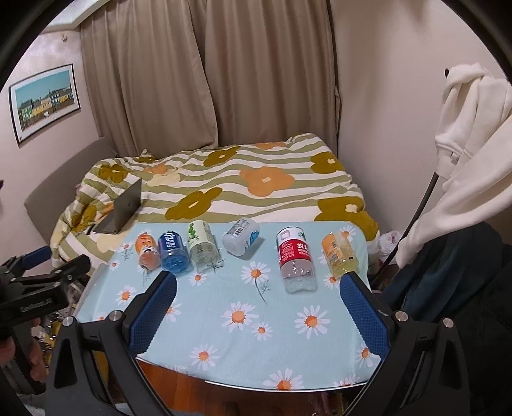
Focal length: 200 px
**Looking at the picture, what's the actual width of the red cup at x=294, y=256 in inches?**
2.5 inches

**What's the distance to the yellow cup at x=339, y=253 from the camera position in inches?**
14.0 inches

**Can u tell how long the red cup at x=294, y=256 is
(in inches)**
5.4 inches

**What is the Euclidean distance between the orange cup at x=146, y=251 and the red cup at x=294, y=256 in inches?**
13.2 inches

